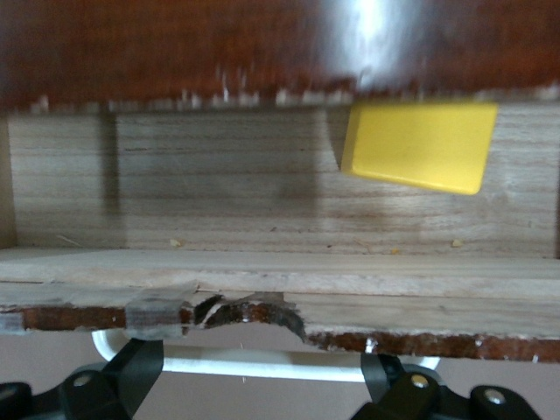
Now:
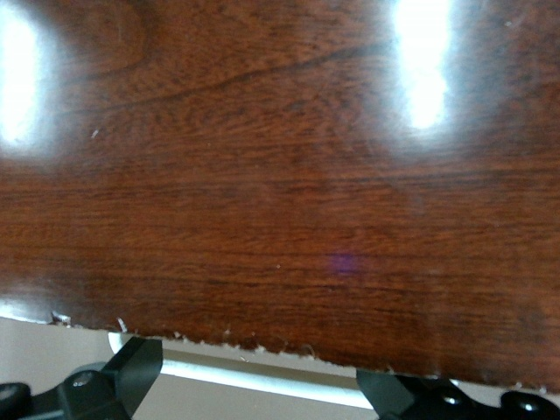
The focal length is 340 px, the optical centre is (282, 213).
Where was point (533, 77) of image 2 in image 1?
out of view
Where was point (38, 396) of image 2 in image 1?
on the gripper
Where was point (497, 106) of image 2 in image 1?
out of view
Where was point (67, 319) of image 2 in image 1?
moved
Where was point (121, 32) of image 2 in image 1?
out of view
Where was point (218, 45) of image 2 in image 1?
out of view
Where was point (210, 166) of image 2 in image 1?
out of view
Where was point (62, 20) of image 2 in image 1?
out of view
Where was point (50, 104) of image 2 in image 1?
out of view
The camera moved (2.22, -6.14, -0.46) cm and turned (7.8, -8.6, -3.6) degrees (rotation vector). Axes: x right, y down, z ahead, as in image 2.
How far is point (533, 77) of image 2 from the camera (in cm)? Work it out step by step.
In image 1: out of view, so can't triangulate
Estimated depth ≈ 8.6 cm
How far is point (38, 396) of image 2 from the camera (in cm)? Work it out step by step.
In image 1: it moves with the camera, so can't triangulate
Estimated depth ≈ 10.3 cm
